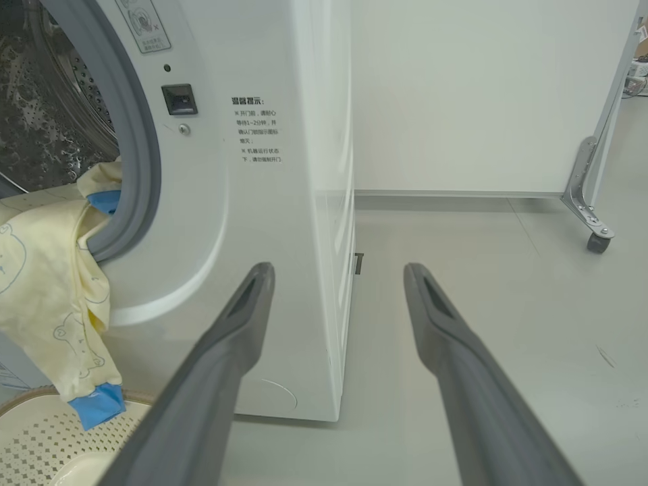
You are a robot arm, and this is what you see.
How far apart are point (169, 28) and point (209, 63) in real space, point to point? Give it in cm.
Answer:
3.7 centimetres
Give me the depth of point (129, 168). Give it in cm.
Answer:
26.5 centimetres
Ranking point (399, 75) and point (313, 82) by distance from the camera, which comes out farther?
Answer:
point (399, 75)
